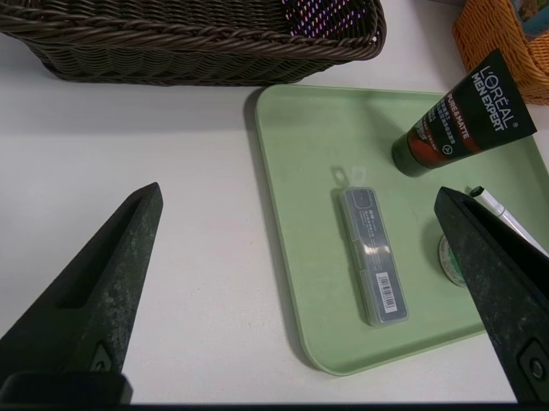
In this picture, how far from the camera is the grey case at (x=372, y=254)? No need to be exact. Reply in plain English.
I'd estimate 329 mm.

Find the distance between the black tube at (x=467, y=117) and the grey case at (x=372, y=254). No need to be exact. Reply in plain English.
Roughly 145 mm.

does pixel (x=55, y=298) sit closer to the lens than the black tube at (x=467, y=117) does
Yes.

